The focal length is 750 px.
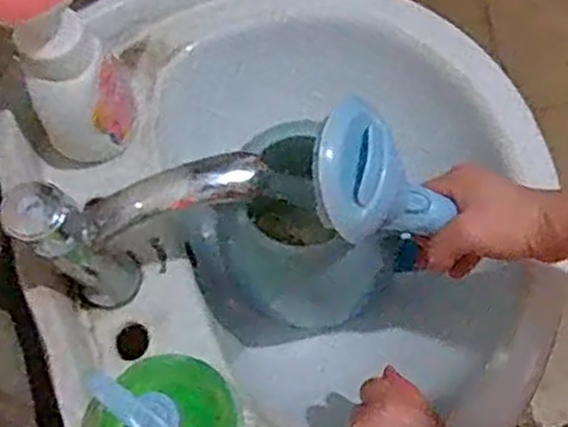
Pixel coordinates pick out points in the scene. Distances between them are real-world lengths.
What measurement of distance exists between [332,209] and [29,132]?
29.8 centimetres

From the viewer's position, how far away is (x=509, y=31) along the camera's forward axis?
1.685 m

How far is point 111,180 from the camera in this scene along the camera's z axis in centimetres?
61.5

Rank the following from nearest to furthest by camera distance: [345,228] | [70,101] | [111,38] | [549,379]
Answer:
[345,228]
[70,101]
[111,38]
[549,379]

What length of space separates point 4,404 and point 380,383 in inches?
10.14

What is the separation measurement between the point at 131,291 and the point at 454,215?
0.825 ft

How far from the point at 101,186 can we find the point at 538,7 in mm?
1369

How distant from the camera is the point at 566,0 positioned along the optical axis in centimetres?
166.3

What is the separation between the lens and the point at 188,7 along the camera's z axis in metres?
0.672

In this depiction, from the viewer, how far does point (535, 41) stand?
5.573 ft

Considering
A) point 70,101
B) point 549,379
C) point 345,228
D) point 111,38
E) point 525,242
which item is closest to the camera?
point 345,228

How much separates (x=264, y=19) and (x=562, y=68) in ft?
3.983

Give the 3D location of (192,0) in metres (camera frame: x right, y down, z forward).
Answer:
(-0.075, -0.179, 0.671)

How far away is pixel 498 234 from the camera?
18.79 inches

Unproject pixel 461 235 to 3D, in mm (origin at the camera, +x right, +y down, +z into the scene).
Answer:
(119, 15, 488)

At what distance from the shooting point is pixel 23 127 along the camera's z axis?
0.608m

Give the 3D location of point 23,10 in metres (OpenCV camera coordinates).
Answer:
(-0.156, -0.122, 0.490)

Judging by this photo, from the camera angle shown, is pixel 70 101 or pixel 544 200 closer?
pixel 544 200

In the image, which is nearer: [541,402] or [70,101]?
[70,101]

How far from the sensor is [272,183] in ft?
1.589

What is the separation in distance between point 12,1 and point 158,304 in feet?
0.739

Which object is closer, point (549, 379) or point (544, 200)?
point (544, 200)

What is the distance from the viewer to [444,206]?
0.494 metres
